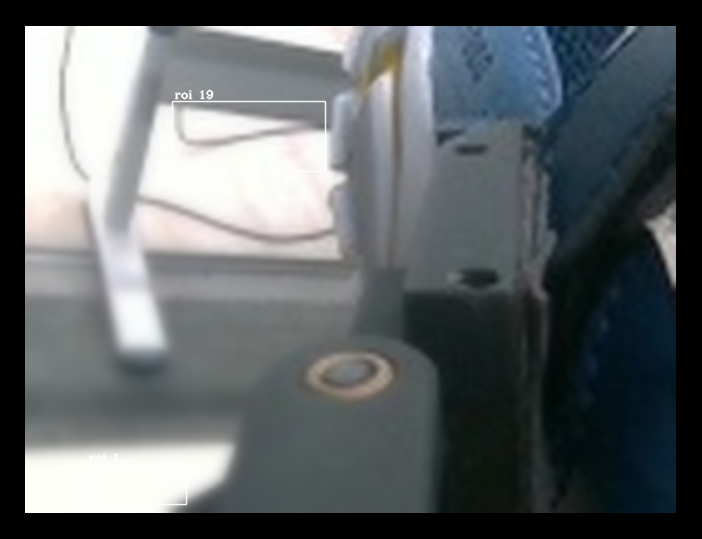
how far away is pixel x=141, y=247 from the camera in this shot Pixel x=141, y=247 sits about 1.96 m away.
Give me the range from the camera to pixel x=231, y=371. Around 1.73 m.
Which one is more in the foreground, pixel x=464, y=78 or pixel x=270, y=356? Pixel x=464, y=78 sits closer.
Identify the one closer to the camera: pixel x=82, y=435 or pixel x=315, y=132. The nearer one is pixel x=82, y=435.
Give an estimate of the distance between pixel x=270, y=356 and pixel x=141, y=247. That's roughly 0.34 m.
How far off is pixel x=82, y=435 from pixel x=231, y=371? Close to 0.26 m.
